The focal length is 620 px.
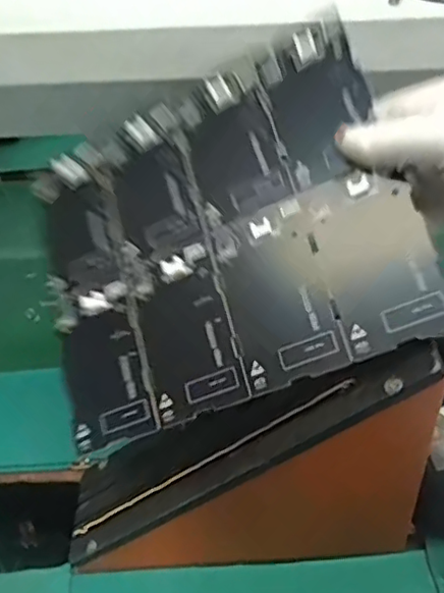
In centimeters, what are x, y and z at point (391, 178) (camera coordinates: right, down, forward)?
(9.1, -6.3, 33.7)

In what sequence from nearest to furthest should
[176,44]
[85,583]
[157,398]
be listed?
[157,398], [85,583], [176,44]

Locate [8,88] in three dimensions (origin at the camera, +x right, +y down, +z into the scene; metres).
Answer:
(-0.183, -0.178, 0.542)

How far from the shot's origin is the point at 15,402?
54.0 centimetres

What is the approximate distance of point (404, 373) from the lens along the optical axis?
12.40 inches

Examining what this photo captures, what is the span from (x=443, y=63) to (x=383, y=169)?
0.268 m

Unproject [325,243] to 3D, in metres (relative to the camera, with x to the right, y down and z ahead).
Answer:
(0.056, -0.029, 0.340)

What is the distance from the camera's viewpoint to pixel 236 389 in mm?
336

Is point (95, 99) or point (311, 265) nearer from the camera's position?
point (311, 265)

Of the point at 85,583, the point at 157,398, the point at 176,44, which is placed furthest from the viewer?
the point at 176,44

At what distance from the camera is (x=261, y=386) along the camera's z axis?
0.332 m

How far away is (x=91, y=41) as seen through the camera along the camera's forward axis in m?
0.524

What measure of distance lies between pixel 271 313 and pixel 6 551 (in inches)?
21.46

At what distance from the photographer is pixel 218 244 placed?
36.6 centimetres

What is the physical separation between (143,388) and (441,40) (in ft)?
1.258

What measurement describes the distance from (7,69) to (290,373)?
0.382m

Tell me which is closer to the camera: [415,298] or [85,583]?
[415,298]

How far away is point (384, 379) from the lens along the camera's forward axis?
323 mm

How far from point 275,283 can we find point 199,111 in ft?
0.438

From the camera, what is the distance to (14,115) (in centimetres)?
56.2

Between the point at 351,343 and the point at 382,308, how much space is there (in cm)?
2.4

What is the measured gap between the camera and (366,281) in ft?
1.065

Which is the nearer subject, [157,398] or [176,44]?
[157,398]
